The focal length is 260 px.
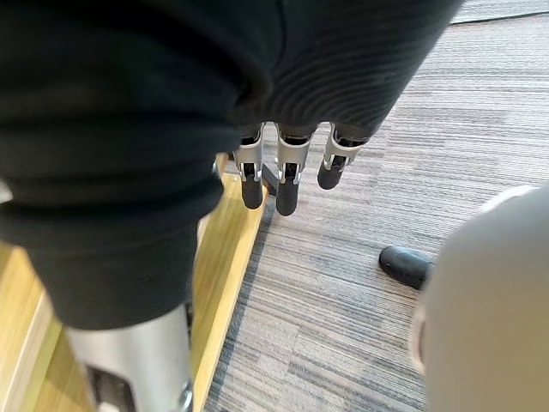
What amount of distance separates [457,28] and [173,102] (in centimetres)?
78.2

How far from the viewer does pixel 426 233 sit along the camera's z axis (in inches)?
19.50

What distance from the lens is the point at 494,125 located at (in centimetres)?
49.1

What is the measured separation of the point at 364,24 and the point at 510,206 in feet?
0.425

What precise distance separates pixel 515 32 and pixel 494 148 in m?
0.266

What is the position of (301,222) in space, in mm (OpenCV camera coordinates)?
(80, 15, 594)

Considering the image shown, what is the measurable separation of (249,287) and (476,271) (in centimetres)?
52.8

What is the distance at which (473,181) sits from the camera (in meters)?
0.484

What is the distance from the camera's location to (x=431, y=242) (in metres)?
0.489

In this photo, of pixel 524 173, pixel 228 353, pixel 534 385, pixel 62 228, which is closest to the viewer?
pixel 62 228

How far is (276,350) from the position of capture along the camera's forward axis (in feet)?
1.812

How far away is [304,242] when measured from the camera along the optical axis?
1.906 ft

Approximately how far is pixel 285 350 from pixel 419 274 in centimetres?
30.6

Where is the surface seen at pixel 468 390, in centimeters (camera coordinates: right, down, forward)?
(8.9, 7.6, 11.2)

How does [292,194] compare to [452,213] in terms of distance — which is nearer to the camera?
[292,194]

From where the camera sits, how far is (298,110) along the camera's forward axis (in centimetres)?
7.1

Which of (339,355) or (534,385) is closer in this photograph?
(534,385)

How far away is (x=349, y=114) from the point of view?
77 millimetres

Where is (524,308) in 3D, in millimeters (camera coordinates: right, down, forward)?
(107, 38, 105)

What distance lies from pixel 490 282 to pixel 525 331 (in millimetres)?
22

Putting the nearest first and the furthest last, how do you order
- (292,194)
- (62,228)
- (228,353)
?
(62,228) → (292,194) → (228,353)

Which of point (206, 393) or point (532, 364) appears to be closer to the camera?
point (532, 364)

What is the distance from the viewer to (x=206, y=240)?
0.531 m
